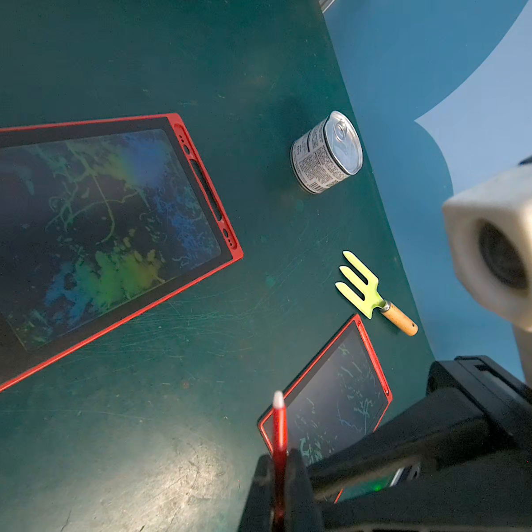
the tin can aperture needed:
9.3 centimetres
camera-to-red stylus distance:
9.7 centimetres
